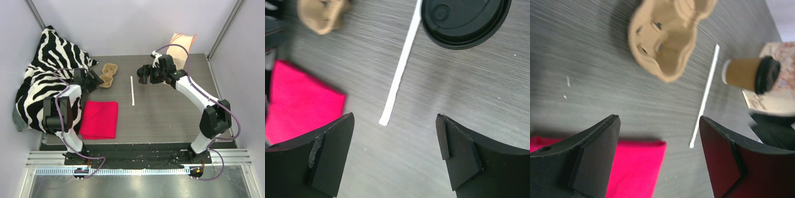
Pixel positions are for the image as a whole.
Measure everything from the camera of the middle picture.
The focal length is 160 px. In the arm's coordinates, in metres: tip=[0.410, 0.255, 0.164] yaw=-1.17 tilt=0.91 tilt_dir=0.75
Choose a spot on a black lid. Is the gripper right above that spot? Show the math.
Black lid: at (463, 18)
Spot straight below the gripper: (429, 106)
Error right in the image ≈ 0.056 m
Error up in the image ≈ 0.096 m
Image right, in the arm's axes = (cos(yaw), sin(yaw)) = (cos(-1.17), sin(-1.17)) = (0.390, -0.921)
Image up, in the arm's axes = (-sin(yaw), cos(yaw)) = (0.921, 0.390)
Move = error right × image right + error up × image up = 0.056 × (0.390, -0.921) + 0.096 × (0.921, 0.390) = (0.110, -0.014) m
Goal = tip + move = (0.410, 0.255) + (0.110, -0.014) = (0.520, 0.241) m
Length of the move = √(0.110² + (-0.014)²) = 0.111 m
Lined up (within 0.02 m)? 0.111 ≥ 0.02, so no
